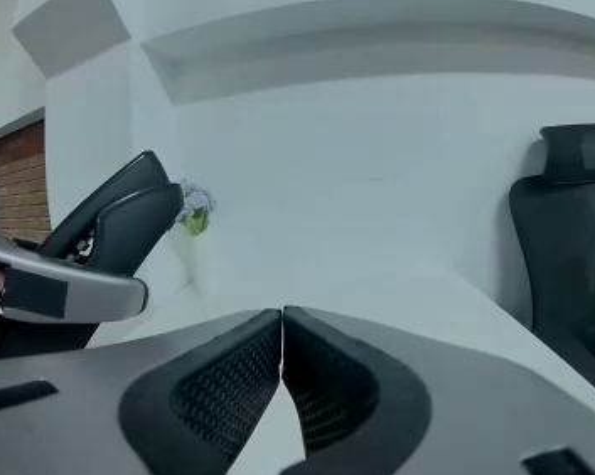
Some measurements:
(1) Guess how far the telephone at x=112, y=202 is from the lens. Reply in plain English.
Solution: The image puts the telephone at x=112, y=202 at a depth of 13.5 cm.
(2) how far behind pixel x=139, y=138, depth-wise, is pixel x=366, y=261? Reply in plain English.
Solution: The depth of pixel x=366, y=261 exceeds that of pixel x=139, y=138 by 17.9 cm.
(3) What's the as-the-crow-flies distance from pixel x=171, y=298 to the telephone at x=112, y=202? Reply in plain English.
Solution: The distance separating pixel x=171, y=298 and the telephone at x=112, y=202 is roughly 63.3 cm.
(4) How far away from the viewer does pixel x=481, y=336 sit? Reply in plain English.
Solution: From the lens, pixel x=481, y=336 is about 42.3 cm away.
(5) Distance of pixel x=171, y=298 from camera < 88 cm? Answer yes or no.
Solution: Yes.
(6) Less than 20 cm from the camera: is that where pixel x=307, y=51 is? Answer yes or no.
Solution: No.
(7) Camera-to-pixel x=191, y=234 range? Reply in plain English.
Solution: In camera coordinates, pixel x=191, y=234 has a depth of 64.1 cm.
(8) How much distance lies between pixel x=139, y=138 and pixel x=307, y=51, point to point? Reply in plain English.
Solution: distance from pixel x=139, y=138 to pixel x=307, y=51 is roughly 52.3 cm
